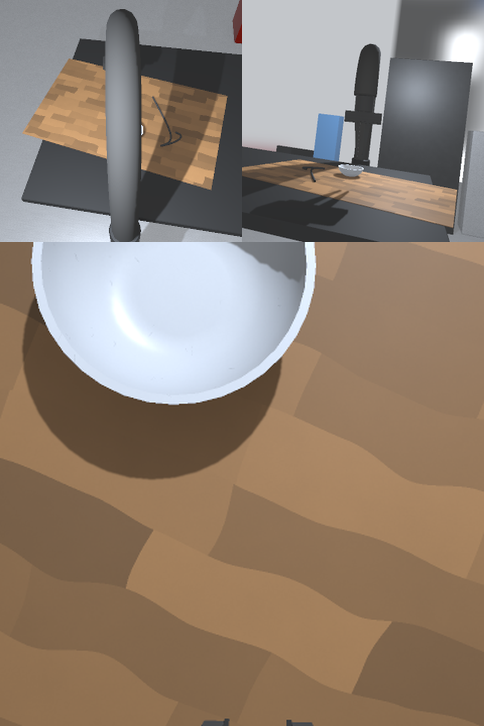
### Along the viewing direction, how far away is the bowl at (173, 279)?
About 23.0 cm.

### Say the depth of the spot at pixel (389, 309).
About 23.4 cm.

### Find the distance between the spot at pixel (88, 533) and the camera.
About 23.4 cm.

